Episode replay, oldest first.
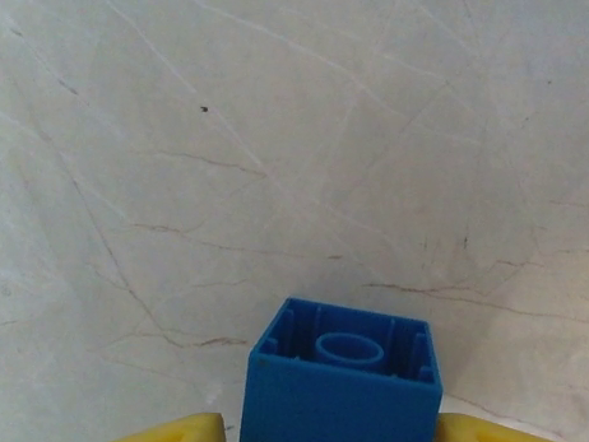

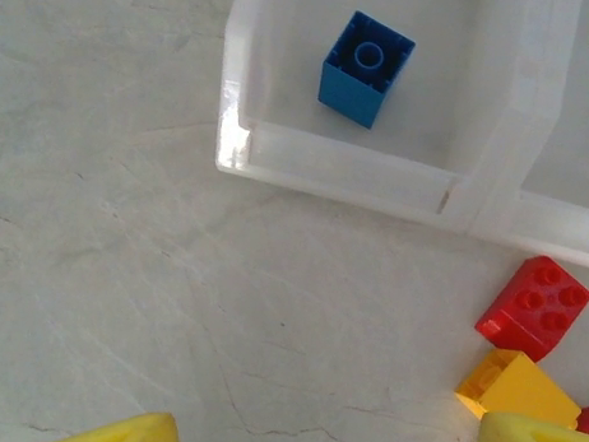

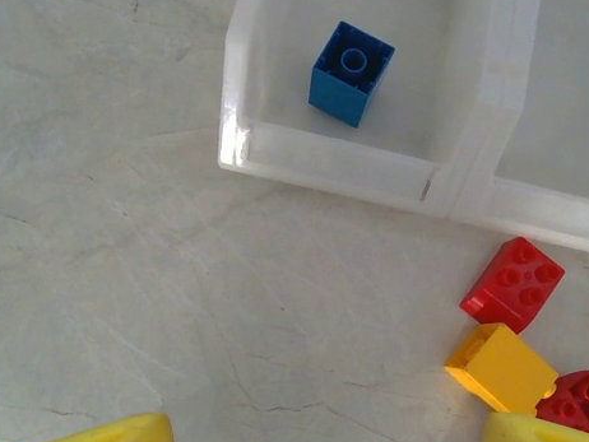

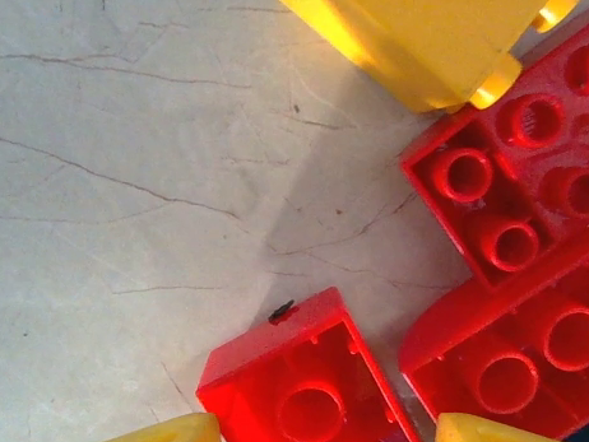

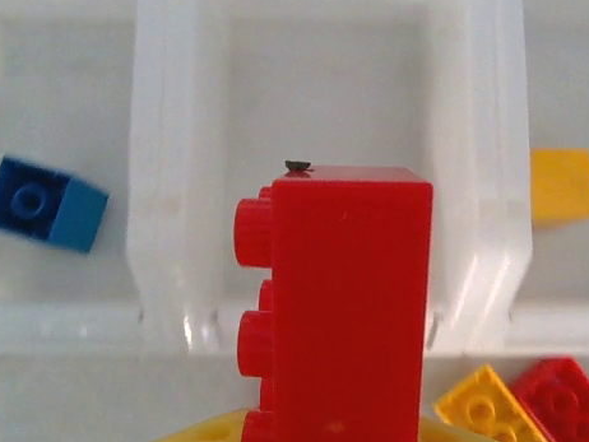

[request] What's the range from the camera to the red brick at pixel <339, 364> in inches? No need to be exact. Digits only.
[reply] 2
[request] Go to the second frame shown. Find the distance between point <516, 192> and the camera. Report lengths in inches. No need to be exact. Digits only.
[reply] 8
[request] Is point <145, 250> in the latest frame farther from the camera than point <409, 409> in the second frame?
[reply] no
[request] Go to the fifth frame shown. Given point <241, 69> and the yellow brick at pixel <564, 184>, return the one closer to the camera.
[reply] yellow brick at pixel <564, 184>
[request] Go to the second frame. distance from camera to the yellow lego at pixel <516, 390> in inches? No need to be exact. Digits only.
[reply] 8
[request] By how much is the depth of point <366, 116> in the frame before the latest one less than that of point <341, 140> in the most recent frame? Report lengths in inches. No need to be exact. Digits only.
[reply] 6
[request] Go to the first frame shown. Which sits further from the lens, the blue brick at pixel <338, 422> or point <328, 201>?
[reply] point <328, 201>
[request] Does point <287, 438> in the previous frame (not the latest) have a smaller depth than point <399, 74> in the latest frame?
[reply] yes
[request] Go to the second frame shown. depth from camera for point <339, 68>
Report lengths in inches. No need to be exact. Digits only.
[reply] 9
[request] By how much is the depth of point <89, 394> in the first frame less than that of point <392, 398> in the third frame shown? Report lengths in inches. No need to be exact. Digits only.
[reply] 5
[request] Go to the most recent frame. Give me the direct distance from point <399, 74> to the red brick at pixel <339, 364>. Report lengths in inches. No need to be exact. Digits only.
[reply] 9
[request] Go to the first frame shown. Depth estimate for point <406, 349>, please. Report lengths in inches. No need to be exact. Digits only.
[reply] 4
